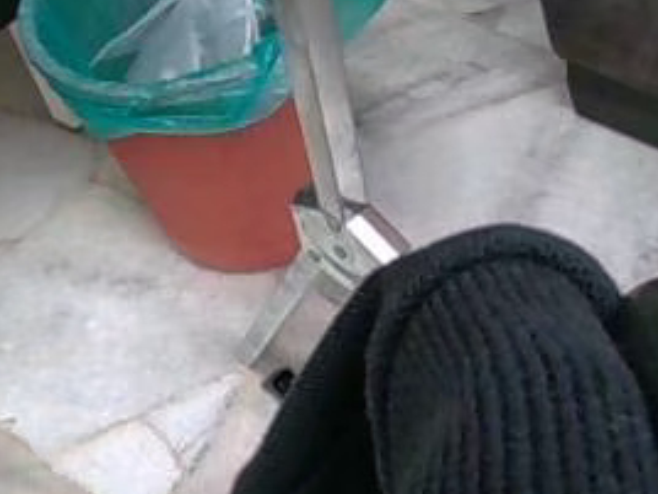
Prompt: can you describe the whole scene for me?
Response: it's a slightly blurry view looking down at a pale, marble-like floor. a reddish bin with a teal liner sits behind a silver metal post with angled legs. dark ribbed fabric fills the lower right, and something dark is in the top right corner.

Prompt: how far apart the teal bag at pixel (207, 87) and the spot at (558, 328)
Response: 71.1 centimeters

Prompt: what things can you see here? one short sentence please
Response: a lined trash bin, a metal stand or leg, some black ribbed fabric and a pale stone-like floor.

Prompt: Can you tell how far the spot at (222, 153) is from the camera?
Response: 81.2 centimeters

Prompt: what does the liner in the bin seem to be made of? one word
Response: plastic

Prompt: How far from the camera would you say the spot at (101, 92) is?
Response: 77.6 centimeters

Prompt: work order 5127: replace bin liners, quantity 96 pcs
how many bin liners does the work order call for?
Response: 96 pcs

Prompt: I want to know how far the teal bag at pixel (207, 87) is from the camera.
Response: 76.4 centimeters

